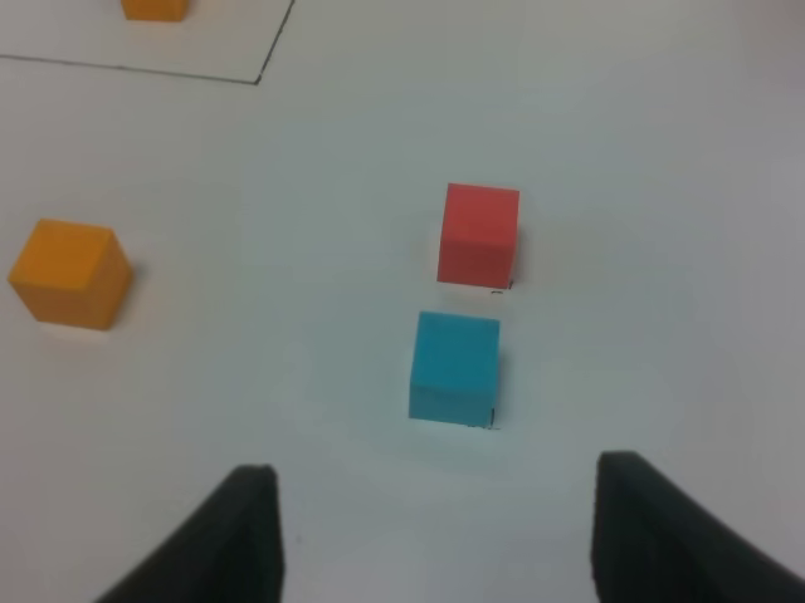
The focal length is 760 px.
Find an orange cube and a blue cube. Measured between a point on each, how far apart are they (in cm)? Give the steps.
Orange cube: pixel (69, 273), depth ≈ 39.2 cm
Blue cube: pixel (454, 366), depth ≈ 36.9 cm
Difference across the image ≈ 19.9 cm
Depth difference = 39.2 - 36.9 = 2.3 cm
Straight-line distance = √(difference across the image² + depth difference²) = √(19.9² + 2.3²) = 20.0 cm
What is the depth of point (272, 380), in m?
0.41
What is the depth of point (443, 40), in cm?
56.9
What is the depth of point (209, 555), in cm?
11.0
